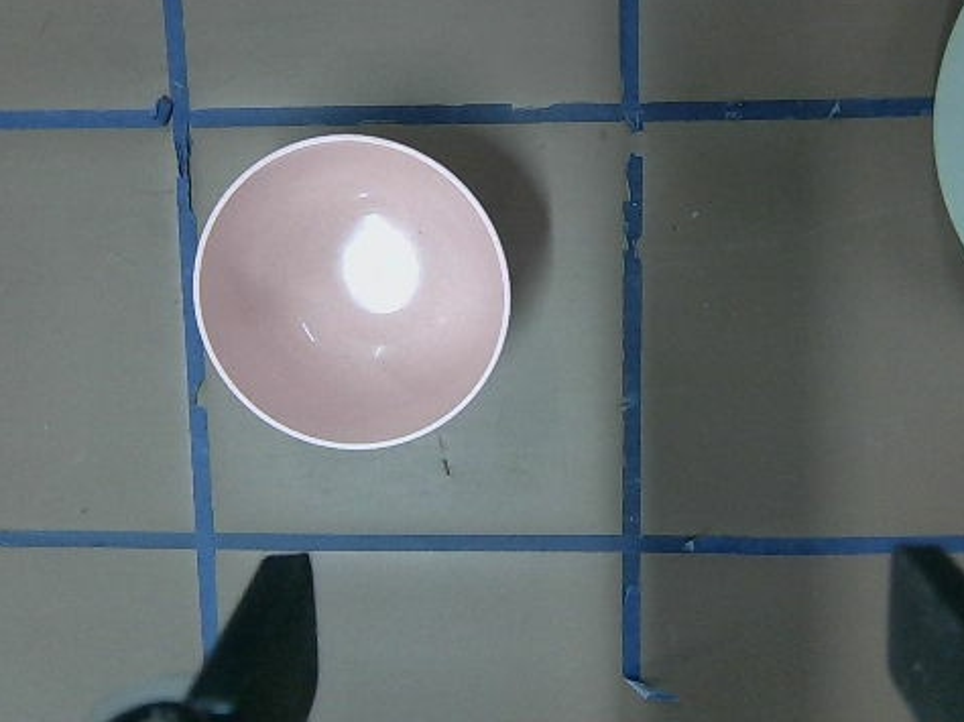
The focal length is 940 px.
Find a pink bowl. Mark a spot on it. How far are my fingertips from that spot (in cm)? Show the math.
Where the fingertips would meet: at (595, 574), depth ≈ 16.0 cm
Pink bowl: at (350, 265), depth ≈ 49.8 cm
Forward = object depth - fingertip depth = 49.8 - 16.0 = 33.8 cm
Right of the fingertips ≈ -10.4 cm
Down from the fingertips ≈ -4.1 cm
Total distance = √(forward² + right² + down²) = √(33.8² + (-10.4)² + (-4.1)²) = 35.6 cm
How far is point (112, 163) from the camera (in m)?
0.502
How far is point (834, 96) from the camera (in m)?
0.483
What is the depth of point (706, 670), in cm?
53.1
